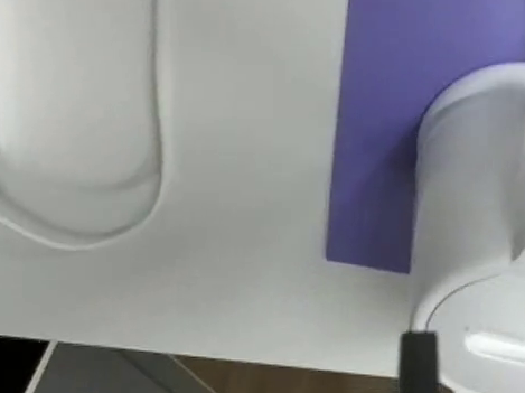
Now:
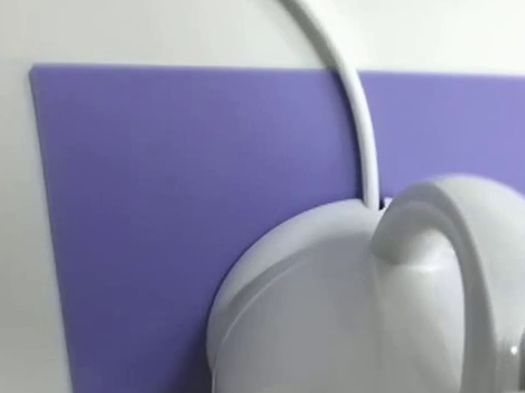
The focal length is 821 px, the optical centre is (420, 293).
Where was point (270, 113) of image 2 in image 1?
[486, 2]
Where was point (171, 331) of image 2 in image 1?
[398, 123]
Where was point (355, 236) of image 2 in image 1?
[519, 90]
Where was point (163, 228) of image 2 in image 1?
[407, 60]
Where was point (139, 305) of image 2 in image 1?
[383, 103]
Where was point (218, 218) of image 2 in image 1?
[441, 60]
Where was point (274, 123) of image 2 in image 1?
[487, 8]
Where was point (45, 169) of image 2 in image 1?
[348, 13]
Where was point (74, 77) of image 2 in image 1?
out of view
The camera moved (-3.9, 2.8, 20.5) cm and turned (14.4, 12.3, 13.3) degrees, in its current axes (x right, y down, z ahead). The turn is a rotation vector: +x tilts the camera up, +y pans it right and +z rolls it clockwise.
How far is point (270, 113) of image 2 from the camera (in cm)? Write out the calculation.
Same point in image 1: (486, 2)
Lens distortion: small
With the camera's turn undone = (486, 2) rotated by (-14.4, -12.3, -13.3) degrees = (268, 229)
Parallax in y = 229 - 113 = 116 px
Pixels from centre = 229 - 293 = -64 px
Depth = (focal length * move down - pixels from centre * move ahead) / parallax = (821 * 2.8 - (-64) * 20.5) / 116 = (2298.8 - (-1312)) / 116 = 3610.8 / 116 = 31.1 cm
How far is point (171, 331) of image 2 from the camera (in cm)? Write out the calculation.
Same point in image 1: (398, 123)
Lens distortion: small
With the camera's turn undone = (398, 123) rotated by (-14.4, -12.3, -13.3) degrees = (205, 359)
Parallax in x = 205 - 171 = 34 px
Pixels from centre = 205 - 420 = -215 px
Depth = (focal length * move right - pixels from centre * move ahead) / parallax = (821 * (-3.9) - (-215) * 20.5) / 34 = (-3201.9 - (-4407.5)) / 34 = 1205.6 / 34 = 35.5 cm
